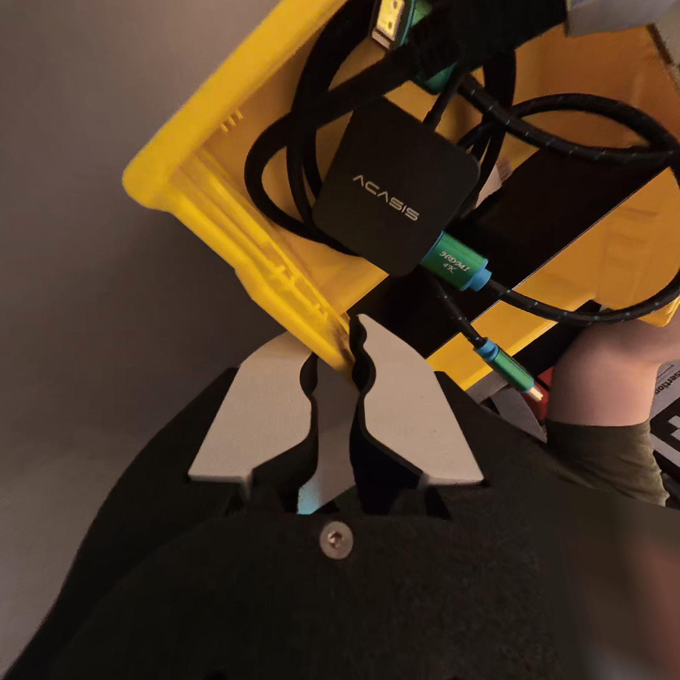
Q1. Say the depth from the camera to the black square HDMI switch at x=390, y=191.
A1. 0.132 metres

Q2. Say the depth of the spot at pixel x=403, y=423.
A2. 0.076 metres

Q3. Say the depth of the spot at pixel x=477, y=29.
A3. 0.065 metres

